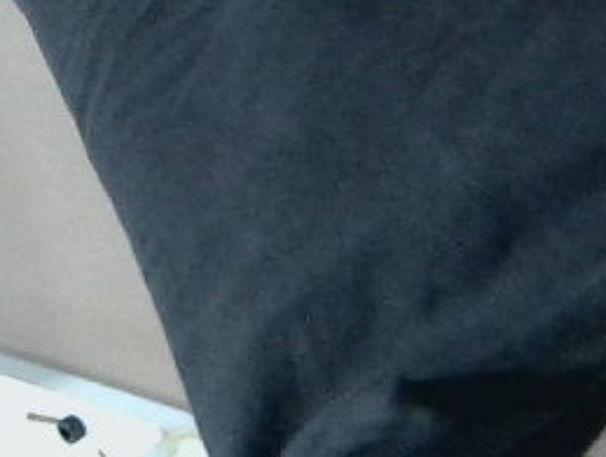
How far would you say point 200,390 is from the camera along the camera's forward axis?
0.183 m

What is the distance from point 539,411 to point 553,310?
0.016m

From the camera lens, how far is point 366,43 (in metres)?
0.188

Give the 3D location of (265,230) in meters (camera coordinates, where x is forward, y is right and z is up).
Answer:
(0.195, -0.007, 0.000)

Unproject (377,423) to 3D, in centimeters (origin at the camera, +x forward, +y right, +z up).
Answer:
(15.4, 1.0, -2.7)

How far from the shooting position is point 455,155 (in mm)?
179

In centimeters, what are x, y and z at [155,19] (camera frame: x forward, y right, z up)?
(20.9, -2.9, 4.1)

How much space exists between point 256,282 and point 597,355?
5.8 cm

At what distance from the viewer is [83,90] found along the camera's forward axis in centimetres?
22.0

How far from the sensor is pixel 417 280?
18.1 centimetres

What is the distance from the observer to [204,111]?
8.03 inches

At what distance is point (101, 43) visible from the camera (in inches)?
8.49

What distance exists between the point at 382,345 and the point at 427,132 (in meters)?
0.036

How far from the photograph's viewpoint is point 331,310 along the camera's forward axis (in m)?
0.185

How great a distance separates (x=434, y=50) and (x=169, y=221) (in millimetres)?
61

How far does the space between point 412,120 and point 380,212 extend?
16 mm

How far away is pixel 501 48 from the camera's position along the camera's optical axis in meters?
0.178

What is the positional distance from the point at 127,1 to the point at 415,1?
0.061m
